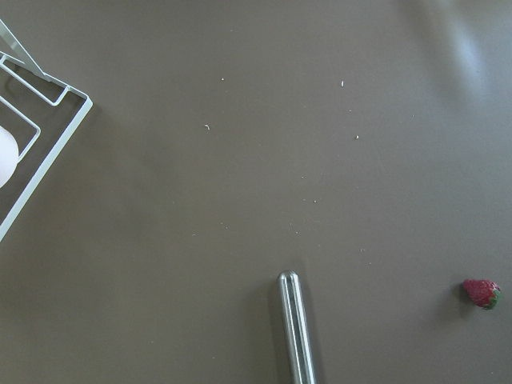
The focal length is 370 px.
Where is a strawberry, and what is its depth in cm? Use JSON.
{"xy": [484, 292], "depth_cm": 39.2}
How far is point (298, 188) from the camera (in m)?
0.419
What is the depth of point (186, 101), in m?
0.426
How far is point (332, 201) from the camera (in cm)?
42.1
